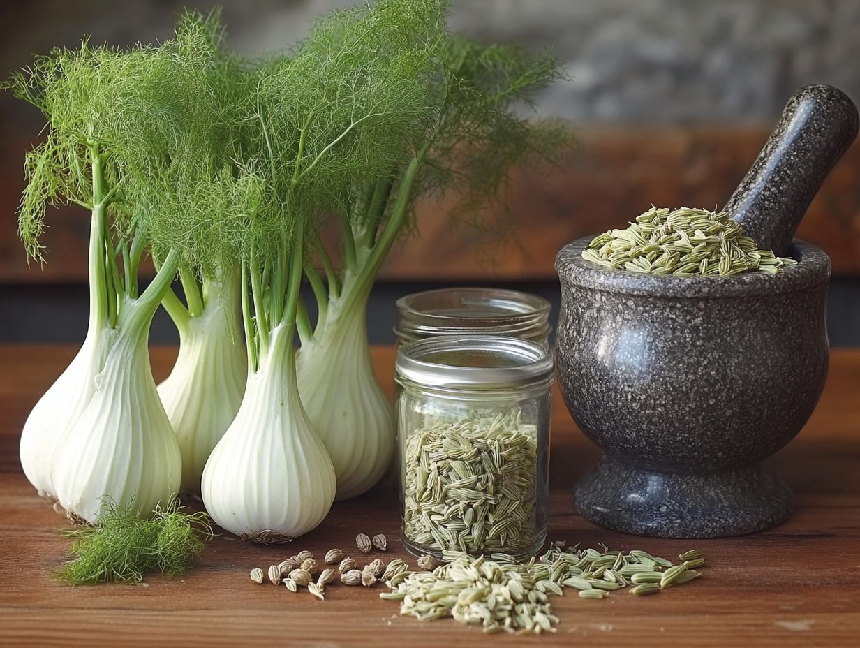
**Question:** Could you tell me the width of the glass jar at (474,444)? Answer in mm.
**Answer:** approx. 66 millimeters

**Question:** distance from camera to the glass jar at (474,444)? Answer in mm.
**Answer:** approx. 680 millimeters

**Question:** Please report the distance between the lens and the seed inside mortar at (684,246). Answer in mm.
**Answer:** approx. 691 millimeters

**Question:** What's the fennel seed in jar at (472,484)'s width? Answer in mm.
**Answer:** approx. 68 millimeters

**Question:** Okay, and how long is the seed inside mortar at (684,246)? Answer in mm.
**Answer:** approx. 92 millimeters

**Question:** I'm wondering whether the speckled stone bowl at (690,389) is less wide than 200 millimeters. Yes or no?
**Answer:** yes

